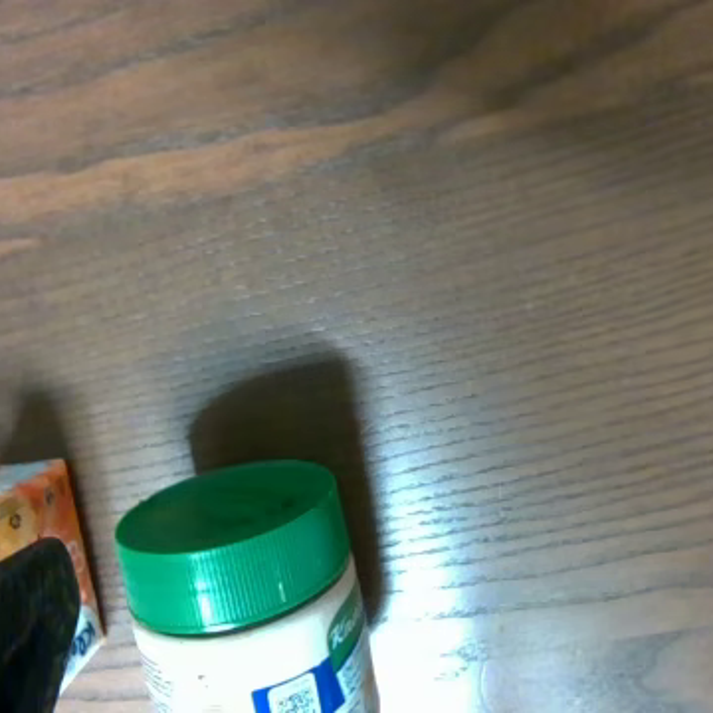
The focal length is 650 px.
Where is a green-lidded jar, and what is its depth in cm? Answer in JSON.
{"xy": [230, 543], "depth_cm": 15.9}
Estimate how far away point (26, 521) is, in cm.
20.3
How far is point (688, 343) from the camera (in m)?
0.207
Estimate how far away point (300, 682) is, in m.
0.163
